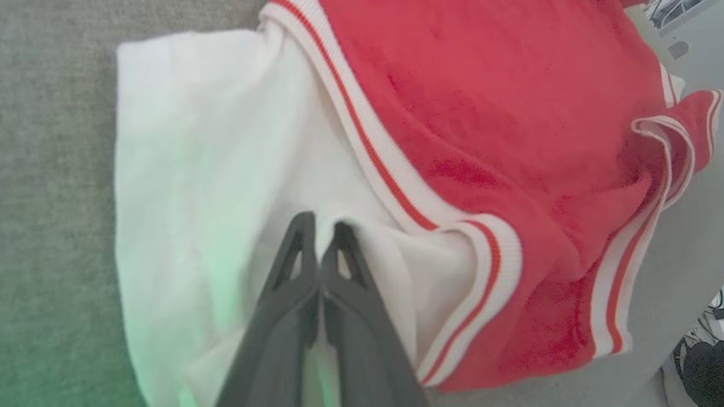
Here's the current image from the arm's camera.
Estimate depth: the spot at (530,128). 18.4 cm.
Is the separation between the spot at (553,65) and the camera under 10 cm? No.
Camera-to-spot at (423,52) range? 15.5 cm.
